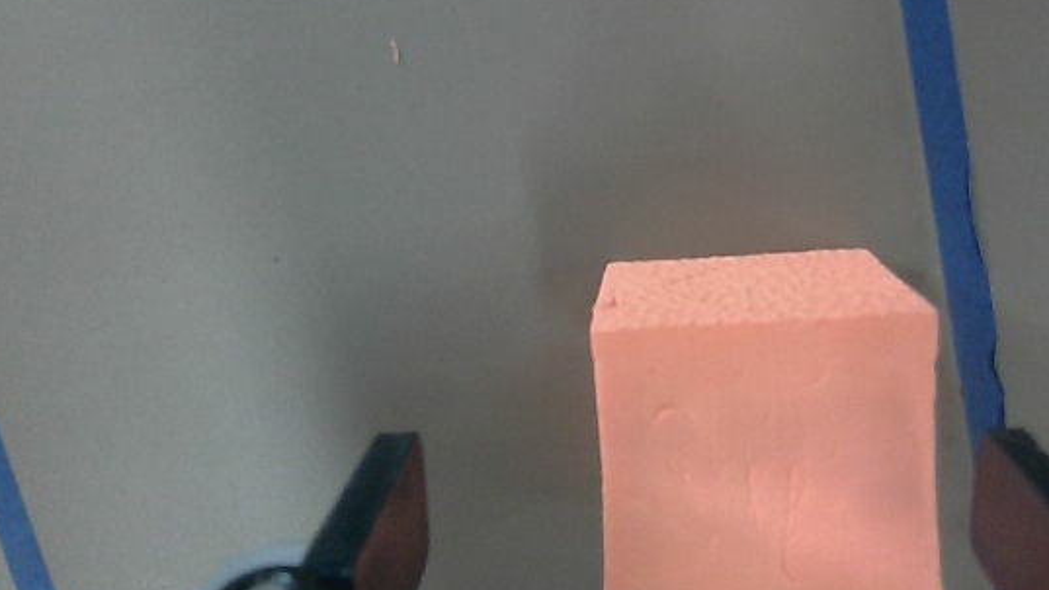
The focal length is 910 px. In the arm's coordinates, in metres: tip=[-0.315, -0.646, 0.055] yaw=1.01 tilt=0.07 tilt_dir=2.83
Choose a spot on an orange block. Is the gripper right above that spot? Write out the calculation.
Orange block: pixel (766, 462)
Where the gripper would land: (697, 455)
Offset right in the image ≈ 0.012 m
Offset up in the image ≈ 0.000 m
Image right, in the arm's axes = (cos(yaw), sin(yaw)) = (cos(1.01), sin(1.01)) = (0.532, 0.847)
Image up, in the arm's axes = (-sin(yaw), cos(yaw)) = (-0.847, 0.532)
Move = offset right * image right + offset up * image up = 0.012 * (0.532, 0.847) + 0.000 * (-0.847, 0.532) = (0.006, 0.010) m
Target = tip + move = (-0.315, -0.646) + (0.006, 0.010) = (-0.309, -0.636) m
Length of the move = sqrt(0.006^2 + 0.010^2) = 0.012 m
Lined up (within 0.02 m)? 0.012 < 0.02, so yes
